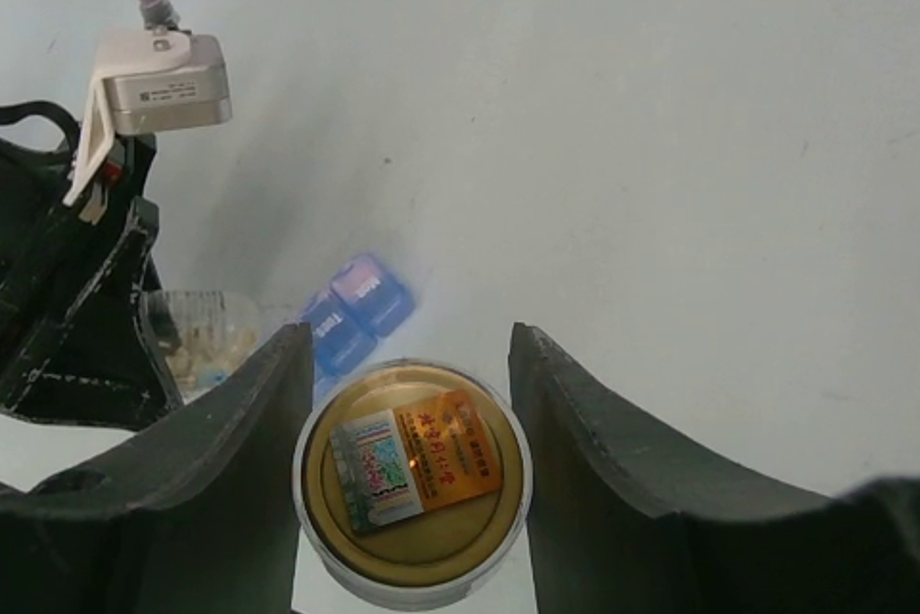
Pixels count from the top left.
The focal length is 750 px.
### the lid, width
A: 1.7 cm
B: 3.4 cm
B

